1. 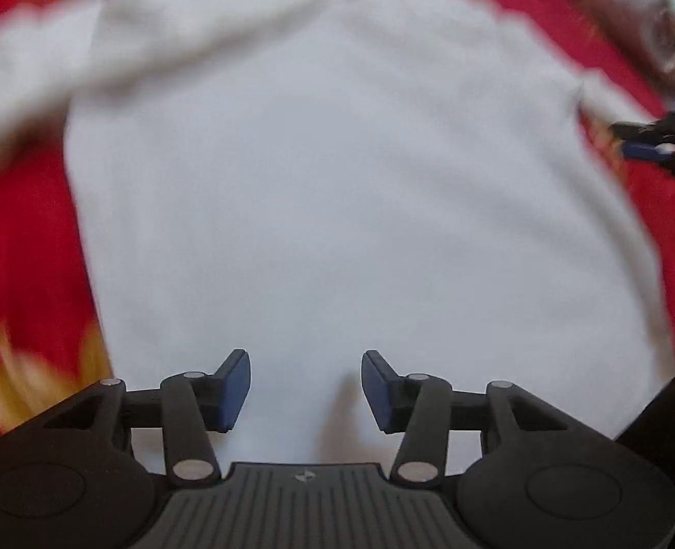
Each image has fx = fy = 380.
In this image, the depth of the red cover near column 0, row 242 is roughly sixteen centimetres.
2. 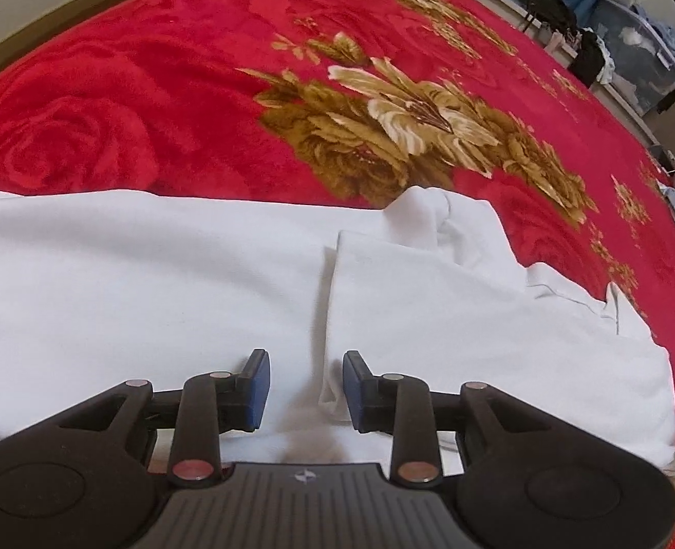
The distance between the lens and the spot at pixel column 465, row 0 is ninety-five centimetres.
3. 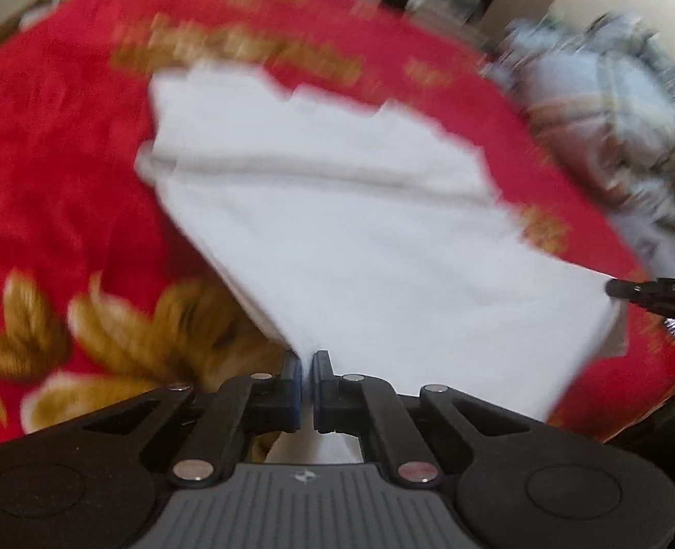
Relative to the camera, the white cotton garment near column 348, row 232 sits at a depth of thirty-four centimetres.
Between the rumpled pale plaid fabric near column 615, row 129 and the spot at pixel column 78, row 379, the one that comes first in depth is the spot at pixel column 78, row 379.
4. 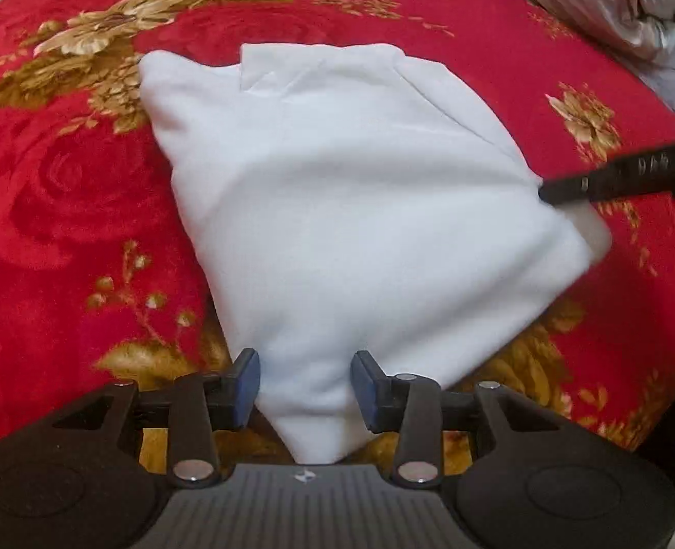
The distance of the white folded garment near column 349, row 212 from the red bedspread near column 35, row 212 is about twenty-one centimetres.
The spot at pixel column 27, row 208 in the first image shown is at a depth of seventeen centimetres.
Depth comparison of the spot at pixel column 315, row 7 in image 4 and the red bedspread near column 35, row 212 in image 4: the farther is the spot at pixel column 315, row 7 in image 4.
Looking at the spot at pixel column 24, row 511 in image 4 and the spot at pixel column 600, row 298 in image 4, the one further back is the spot at pixel column 600, row 298 in image 4.
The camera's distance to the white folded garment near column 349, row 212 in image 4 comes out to eighteen centimetres.
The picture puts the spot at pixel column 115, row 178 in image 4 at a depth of twenty-three centimetres.
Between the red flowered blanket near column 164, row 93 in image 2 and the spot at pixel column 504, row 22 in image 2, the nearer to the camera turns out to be the red flowered blanket near column 164, row 93 in image 2.
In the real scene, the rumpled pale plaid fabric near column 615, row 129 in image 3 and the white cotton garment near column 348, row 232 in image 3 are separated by ninety-seven centimetres, point to point.
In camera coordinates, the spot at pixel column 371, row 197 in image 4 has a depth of eighteen centimetres.
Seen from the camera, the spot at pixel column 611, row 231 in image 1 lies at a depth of thirty-one centimetres.
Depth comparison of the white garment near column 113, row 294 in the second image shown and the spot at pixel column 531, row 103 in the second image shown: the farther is the spot at pixel column 531, row 103 in the second image shown.
